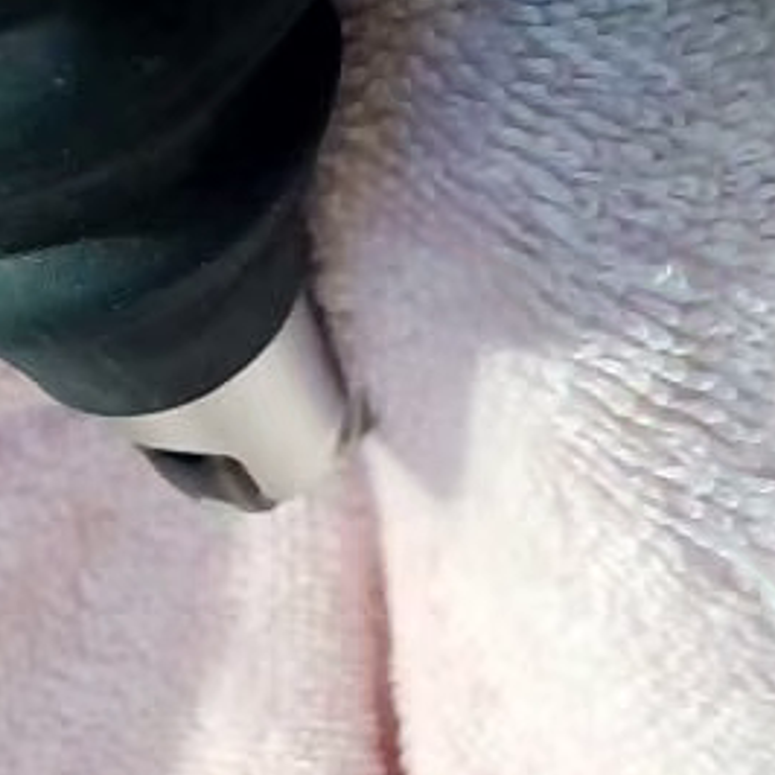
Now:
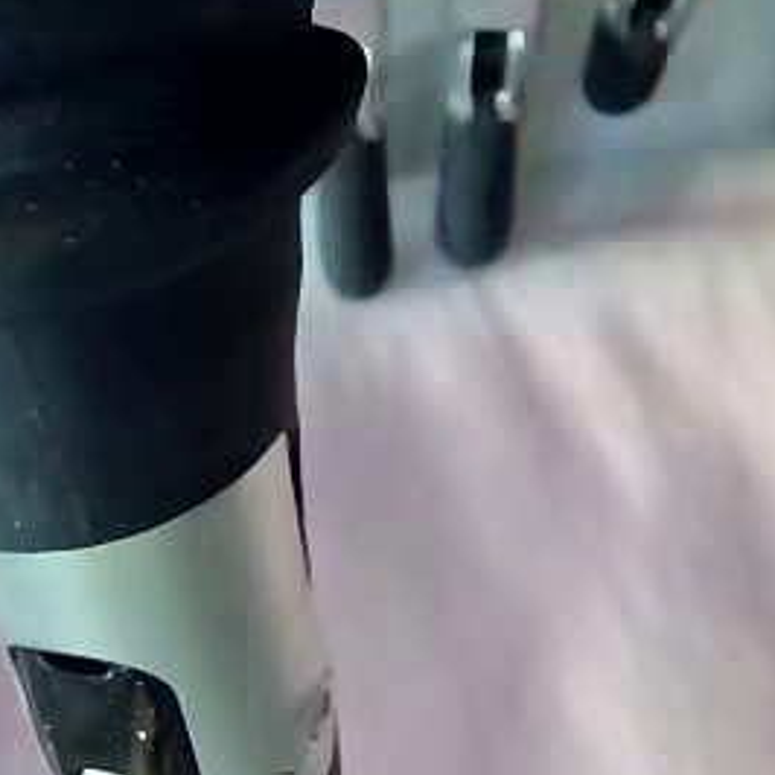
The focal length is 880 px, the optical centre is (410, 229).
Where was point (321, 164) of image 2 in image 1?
on the gripper
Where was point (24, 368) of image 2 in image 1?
on the gripper
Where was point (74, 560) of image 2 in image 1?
moved
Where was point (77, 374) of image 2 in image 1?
on the gripper
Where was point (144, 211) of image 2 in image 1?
on the gripper
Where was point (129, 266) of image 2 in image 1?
on the gripper
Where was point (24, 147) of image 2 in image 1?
on the gripper
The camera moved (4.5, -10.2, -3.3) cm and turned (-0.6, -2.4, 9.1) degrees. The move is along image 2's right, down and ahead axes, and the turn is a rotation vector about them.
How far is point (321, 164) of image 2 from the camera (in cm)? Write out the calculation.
In image 1: it moves with the camera, so can't triangulate
Depth by eye ≈ 6.9 cm
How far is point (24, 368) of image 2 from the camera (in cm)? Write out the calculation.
In image 1: it moves with the camera, so can't triangulate
Depth by eye ≈ 6.5 cm
